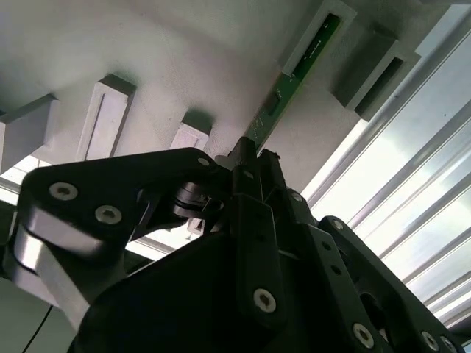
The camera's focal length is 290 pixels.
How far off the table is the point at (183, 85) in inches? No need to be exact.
0 inches.
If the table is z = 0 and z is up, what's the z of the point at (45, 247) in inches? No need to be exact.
4 inches.
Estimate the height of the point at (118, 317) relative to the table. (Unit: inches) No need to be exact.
5 inches.
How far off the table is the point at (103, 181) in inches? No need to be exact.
4 inches.
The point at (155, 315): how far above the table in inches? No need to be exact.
5 inches.
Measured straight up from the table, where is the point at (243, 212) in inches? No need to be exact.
4 inches.
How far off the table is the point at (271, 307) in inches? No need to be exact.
5 inches.
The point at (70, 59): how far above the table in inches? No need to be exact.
0 inches.
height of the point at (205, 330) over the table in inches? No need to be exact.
5 inches.
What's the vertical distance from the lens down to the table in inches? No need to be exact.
6 inches.
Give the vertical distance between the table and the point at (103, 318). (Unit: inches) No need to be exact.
5 inches.
